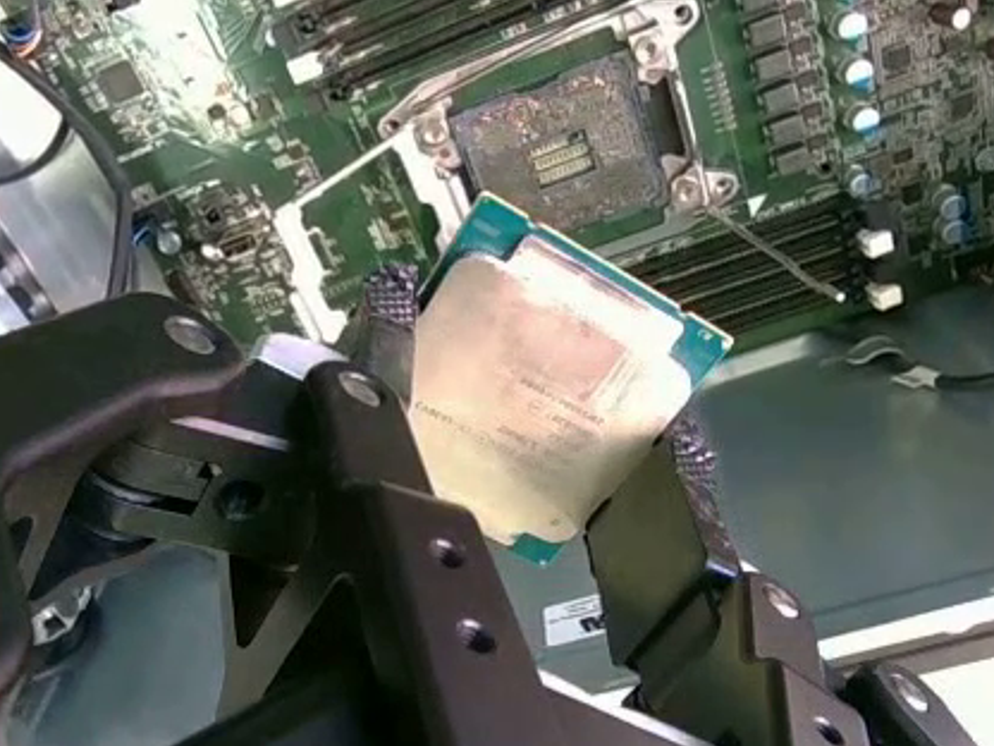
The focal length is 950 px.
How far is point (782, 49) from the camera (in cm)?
28.2
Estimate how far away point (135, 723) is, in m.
0.307
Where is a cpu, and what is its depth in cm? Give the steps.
Location: (565, 378)
Edges: (416, 316), (641, 456)
Span in pixels = sqrt((641 - 416)^2 + (456 - 316)^2) = 265 px
Physical span ≈ 4.1 cm
Distance from the camera = focal length * physical span / span in pixels = 950 * 4.1 / 265 = 14.7 cm
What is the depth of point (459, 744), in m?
0.067
